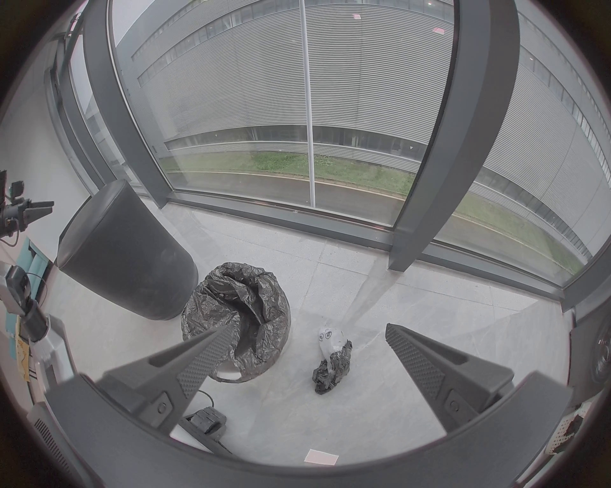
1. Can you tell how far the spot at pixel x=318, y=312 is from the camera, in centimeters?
52 cm from the camera.
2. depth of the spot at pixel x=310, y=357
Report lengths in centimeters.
It's roughly 43 cm from the lens.
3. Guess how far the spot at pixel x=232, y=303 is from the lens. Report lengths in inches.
14 in.
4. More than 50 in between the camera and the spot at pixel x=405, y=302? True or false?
False.
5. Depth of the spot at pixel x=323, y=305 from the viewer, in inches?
Somewhere near 21 in.
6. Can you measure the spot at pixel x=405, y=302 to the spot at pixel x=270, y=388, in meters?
The distance is about 0.52 m.
